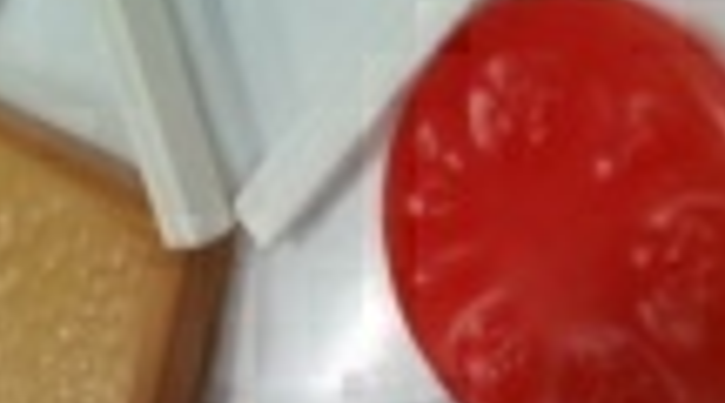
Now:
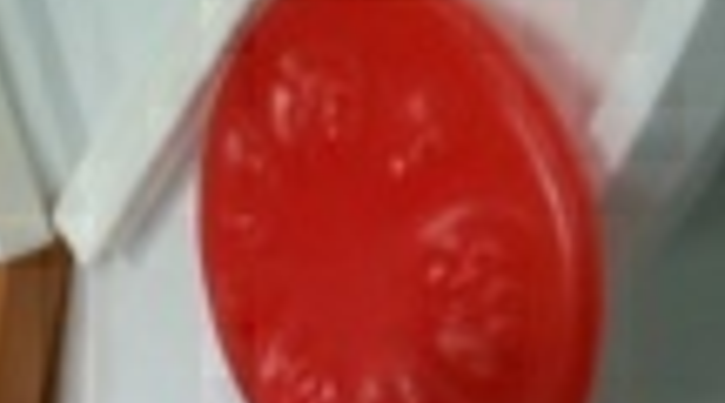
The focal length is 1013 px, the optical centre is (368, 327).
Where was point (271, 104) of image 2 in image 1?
[468, 108]
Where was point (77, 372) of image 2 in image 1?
[229, 343]
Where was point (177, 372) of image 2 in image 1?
[336, 342]
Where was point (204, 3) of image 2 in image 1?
[411, 20]
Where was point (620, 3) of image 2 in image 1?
out of view
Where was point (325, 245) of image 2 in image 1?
[523, 230]
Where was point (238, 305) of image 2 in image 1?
[425, 283]
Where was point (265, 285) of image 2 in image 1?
[455, 265]
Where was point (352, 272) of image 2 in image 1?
[551, 253]
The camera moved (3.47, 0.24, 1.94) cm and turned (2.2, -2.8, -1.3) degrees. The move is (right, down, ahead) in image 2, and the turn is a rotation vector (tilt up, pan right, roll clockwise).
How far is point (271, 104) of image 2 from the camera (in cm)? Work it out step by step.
Same point in image 1: (468, 108)
Lens distortion: small
With the camera's turn undone = (468, 108) rotated by (-2.2, 2.8, 1.3) degrees = (522, 150)
Disparity in x = 522 - 271 = 251 px
Pixels from centre = 522 - 368 = 154 px
Depth = (focal length * move right - pixels from centre * move ahead) / disparity = (1013 * 3.47 - 154 * 1.94) / 251 = (3515.11 - 298.76) / 251 = 3216.35 / 251 = 12.8 cm
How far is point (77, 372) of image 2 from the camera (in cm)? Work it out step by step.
Same point in image 1: (229, 343)
Lens distortion: small
With the camera's turn undone = (229, 343) rotated by (-2.2, 2.8, 1.3) degrees = (278, 379)
Disparity in x = 278 - 77 = 201 px
Pixels from centre = 278 - 368 = -90 px
Depth = (focal length * move right - pixels from centre * move ahead) / disparity = (1013 * 3.47 - (-90) * 1.94) / 201 = (3515.11 - (-174.6)) / 201 = 3689.71 / 201 = 18.4 cm
